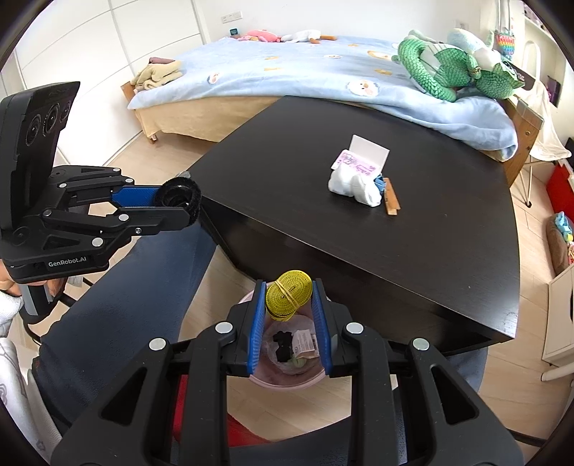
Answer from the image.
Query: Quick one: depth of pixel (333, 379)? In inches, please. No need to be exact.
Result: 18 inches
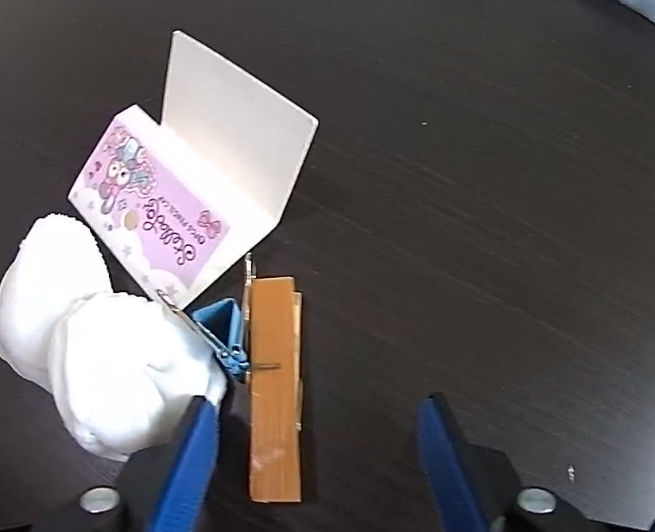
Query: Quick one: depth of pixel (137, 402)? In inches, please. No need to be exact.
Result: 4 inches
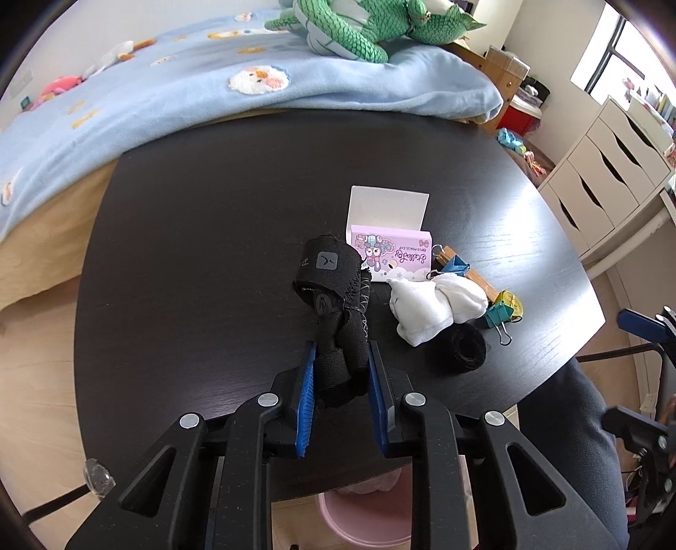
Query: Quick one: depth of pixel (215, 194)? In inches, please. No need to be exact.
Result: 8 inches
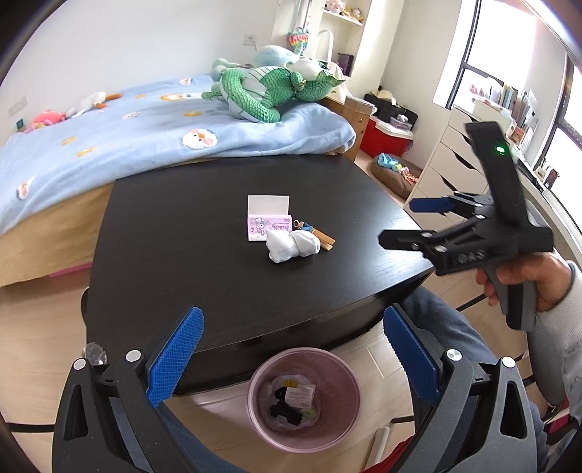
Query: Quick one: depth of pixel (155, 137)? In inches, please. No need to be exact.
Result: 16 inches
